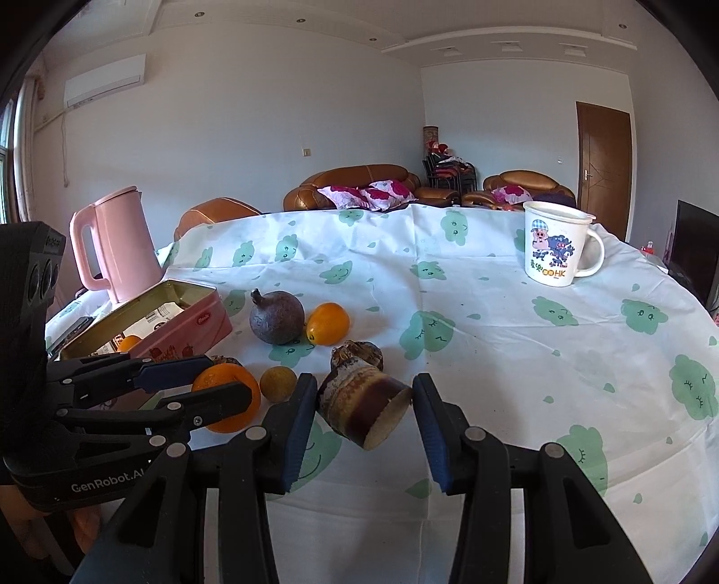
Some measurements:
Question: What would you say the width of the small orange located at (328, 323) is?
Answer: 4 cm

Question: Let me know the depth of the white cartoon mug located at (557, 230).
Answer: 26 cm

Question: The white cartoon mug located at (557, 230) to the small orange located at (328, 323), how far?
Answer: 28 cm

Question: The small orange located at (328, 323) — depth?
Answer: 23 cm

